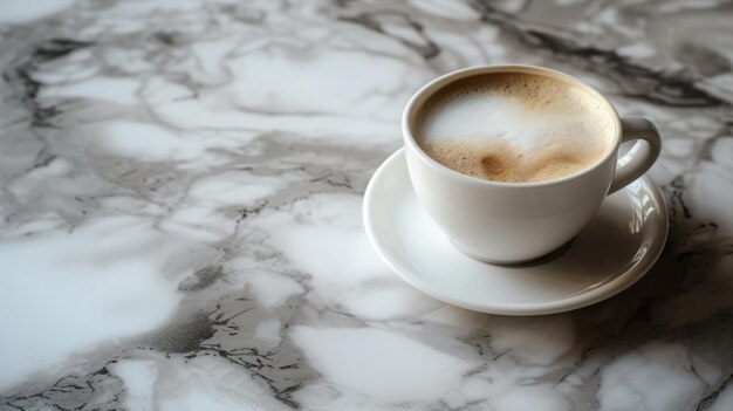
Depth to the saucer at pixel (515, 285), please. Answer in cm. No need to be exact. 56 cm
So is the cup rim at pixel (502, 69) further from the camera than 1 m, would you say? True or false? False
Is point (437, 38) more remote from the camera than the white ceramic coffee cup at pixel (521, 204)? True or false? True
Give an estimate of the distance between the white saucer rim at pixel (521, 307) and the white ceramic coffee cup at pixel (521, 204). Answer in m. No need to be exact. 0.05 m
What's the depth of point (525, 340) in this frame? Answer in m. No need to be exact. 0.55 m
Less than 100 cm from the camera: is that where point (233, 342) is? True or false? True
